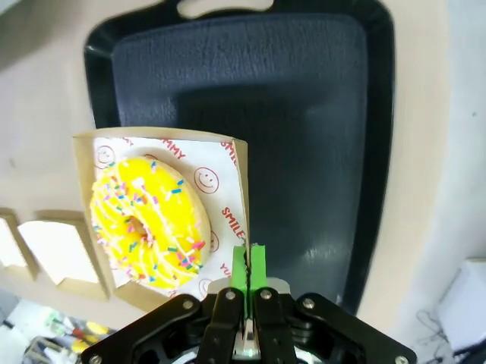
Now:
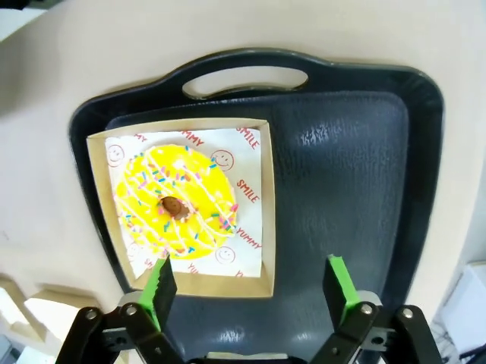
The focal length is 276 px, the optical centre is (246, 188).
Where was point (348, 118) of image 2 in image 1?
[310, 35]
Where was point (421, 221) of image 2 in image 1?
[384, 130]
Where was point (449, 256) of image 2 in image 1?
[426, 188]
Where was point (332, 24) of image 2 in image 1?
out of view
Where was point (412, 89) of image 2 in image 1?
[363, 10]
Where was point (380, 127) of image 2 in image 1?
[339, 43]
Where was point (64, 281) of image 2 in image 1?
[59, 203]
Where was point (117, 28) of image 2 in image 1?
out of view
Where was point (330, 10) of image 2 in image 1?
out of view
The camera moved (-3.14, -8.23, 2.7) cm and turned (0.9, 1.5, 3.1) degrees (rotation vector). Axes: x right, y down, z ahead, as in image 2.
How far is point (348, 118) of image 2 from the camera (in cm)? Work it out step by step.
Same point in image 1: (310, 35)
Lens distortion: too large to triangulate
Estimated depth ~ 18.7 cm
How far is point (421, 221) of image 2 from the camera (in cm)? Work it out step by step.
Same point in image 1: (384, 130)
Lens distortion: too large to triangulate
Estimated depth ~ 19.6 cm
